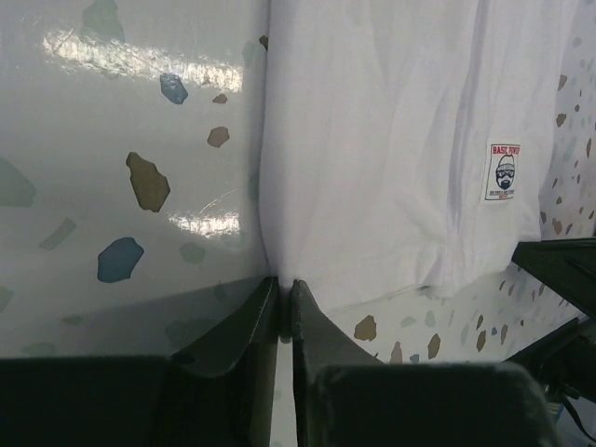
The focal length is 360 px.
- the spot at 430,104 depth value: 0.18m.
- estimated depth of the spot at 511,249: 0.26m.
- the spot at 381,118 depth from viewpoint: 0.16m.
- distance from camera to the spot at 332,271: 0.16m.
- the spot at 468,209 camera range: 0.21m.
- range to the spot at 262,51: 0.13m.
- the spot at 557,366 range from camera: 0.40m.
